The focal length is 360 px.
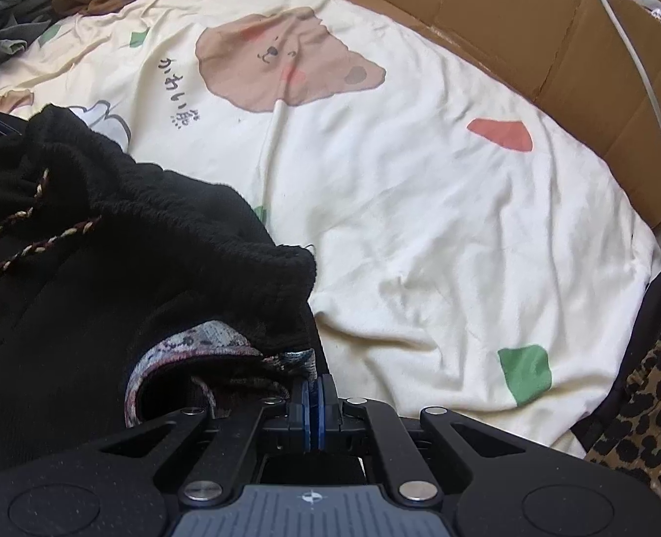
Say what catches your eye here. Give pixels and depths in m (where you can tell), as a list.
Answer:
- flattened cardboard box (539, 28): 0.344 m
- white cable (651, 97)

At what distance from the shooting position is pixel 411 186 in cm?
28.1

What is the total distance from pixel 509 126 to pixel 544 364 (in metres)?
0.263

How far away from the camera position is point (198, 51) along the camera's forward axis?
1.114ft

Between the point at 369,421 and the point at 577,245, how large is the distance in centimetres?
29.3

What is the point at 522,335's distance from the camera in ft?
0.749

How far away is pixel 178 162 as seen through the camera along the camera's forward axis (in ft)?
0.878

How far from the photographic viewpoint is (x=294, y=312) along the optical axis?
13.8 centimetres

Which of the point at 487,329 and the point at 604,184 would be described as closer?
the point at 487,329

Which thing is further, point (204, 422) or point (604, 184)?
point (604, 184)

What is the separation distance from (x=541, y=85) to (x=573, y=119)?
6.3cm

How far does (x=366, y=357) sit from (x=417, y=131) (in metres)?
0.217

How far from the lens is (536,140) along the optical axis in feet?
1.114

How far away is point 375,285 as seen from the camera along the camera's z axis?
0.234m

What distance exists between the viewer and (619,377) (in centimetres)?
20.2

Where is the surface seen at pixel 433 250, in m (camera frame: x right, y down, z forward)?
(0.074, -0.014, 0.255)

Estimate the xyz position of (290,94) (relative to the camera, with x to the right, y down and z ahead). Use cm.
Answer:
(-3.6, -16.7, 32.2)
